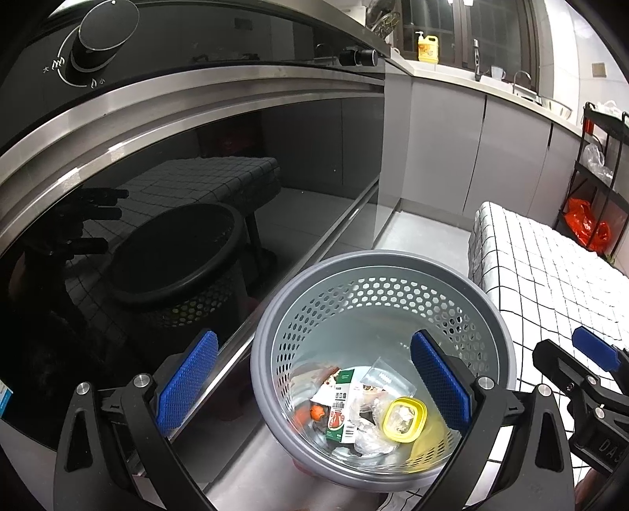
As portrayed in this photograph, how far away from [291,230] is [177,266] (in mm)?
186

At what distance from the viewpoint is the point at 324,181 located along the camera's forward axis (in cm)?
39.0

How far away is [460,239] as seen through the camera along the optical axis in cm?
106.7

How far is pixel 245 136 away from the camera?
0.695 feet

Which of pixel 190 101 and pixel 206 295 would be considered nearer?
pixel 190 101

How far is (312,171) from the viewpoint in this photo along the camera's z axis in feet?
1.14

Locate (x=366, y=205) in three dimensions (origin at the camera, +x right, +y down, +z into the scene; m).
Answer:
(0.143, -0.157, 0.650)

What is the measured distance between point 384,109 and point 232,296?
24.71 inches

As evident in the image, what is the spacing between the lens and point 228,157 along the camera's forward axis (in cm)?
20.6

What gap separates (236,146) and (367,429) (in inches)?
15.96

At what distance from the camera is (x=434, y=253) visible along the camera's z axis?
38.96 inches

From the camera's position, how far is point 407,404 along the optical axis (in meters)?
0.30

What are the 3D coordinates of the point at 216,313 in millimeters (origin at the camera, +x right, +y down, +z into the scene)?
(-113, 59, 256)

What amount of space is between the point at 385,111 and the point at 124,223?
0.68 metres

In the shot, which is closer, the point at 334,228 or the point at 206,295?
the point at 206,295

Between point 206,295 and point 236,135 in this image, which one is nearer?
point 236,135

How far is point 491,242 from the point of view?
0.35 metres
